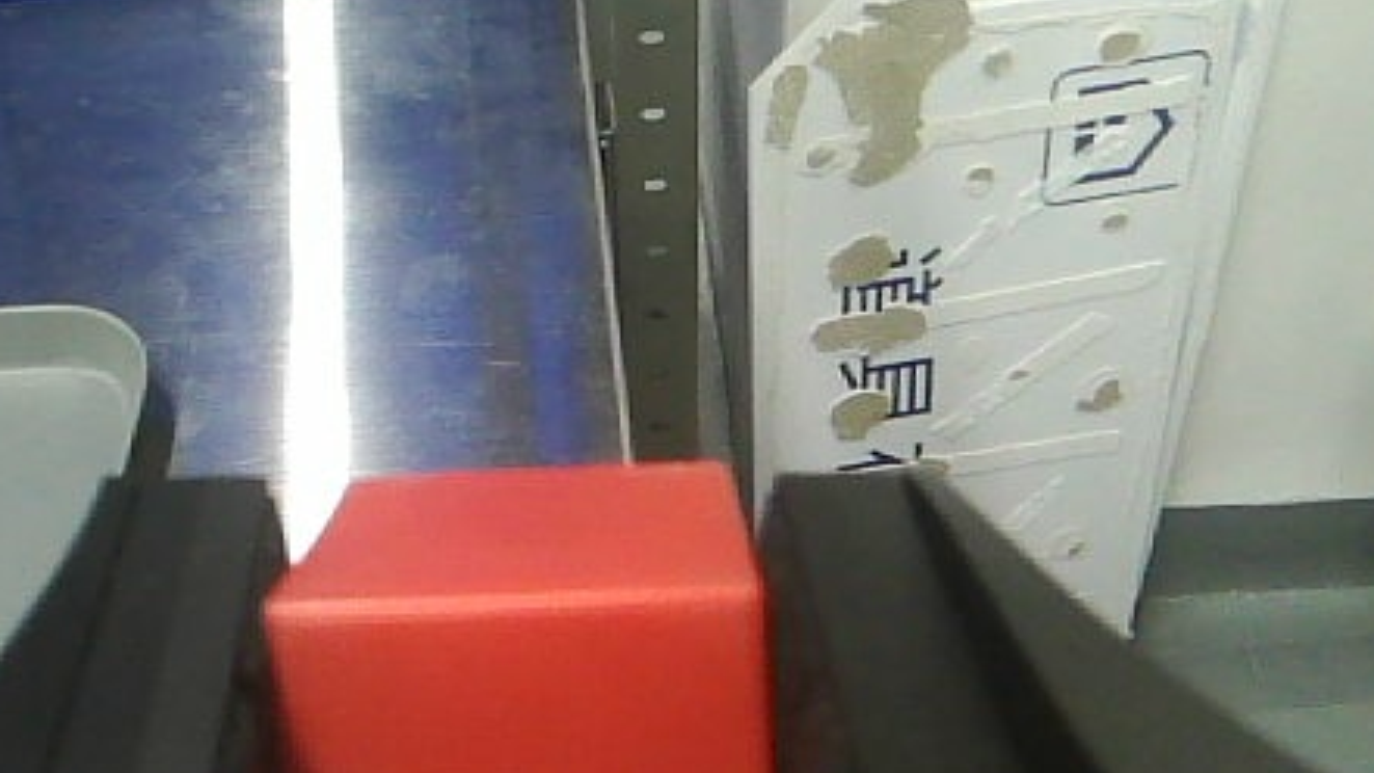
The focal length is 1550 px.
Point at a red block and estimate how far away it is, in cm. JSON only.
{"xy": [515, 637], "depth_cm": 9.8}
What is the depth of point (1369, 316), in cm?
103.5
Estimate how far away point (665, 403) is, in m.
0.953
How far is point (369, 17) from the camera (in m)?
0.561
